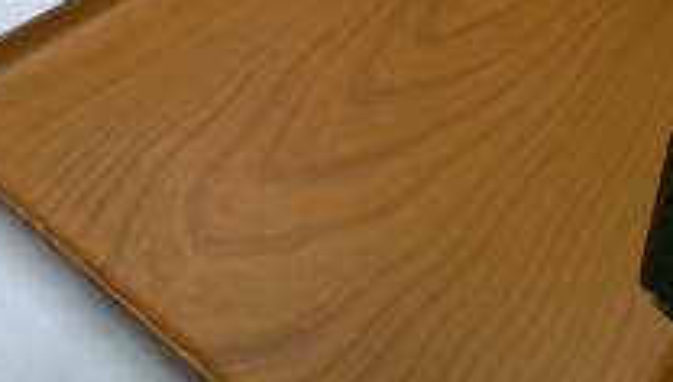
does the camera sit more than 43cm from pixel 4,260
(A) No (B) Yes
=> (A)
